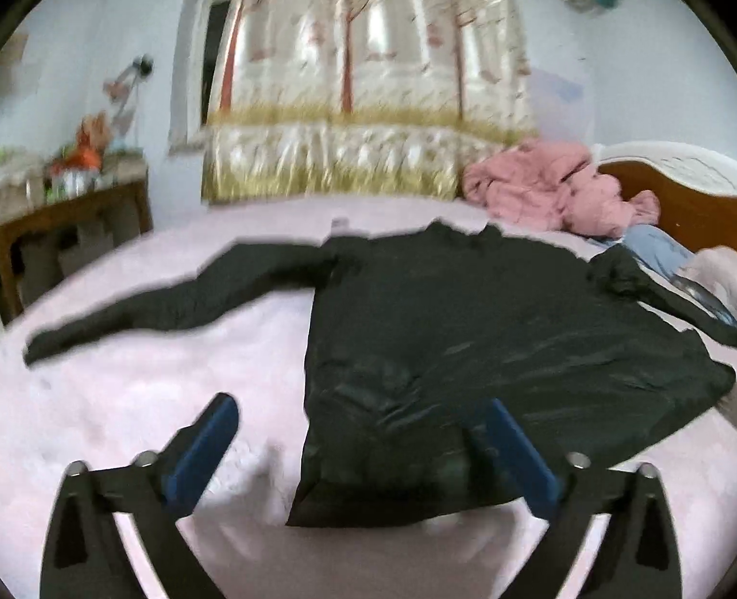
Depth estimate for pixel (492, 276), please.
Estimated at 16.5 inches.
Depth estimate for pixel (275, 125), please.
Estimated at 41.1 inches.
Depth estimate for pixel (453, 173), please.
Estimated at 46.5 inches.
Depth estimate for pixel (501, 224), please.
Estimated at 35.8 inches.
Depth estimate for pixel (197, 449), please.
Estimated at 2.8 inches.
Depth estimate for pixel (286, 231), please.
Estimated at 27.3 inches.
